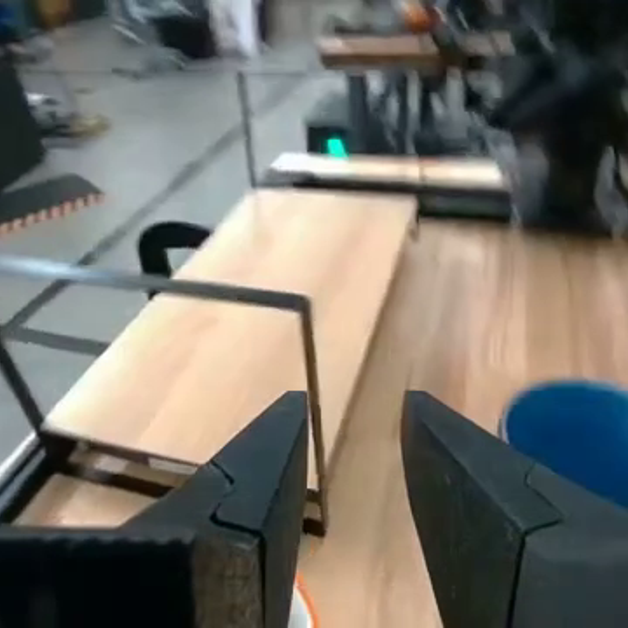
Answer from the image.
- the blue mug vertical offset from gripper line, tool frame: down 11 centimetres
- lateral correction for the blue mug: right 14 centimetres
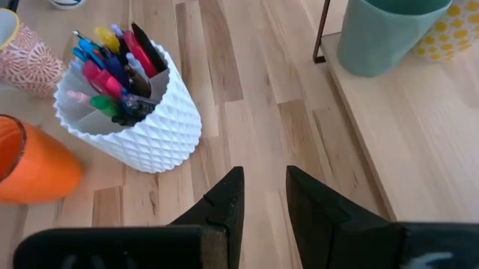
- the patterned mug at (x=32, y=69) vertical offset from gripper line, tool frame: up 2 centimetres
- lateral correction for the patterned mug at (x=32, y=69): left 30 centimetres
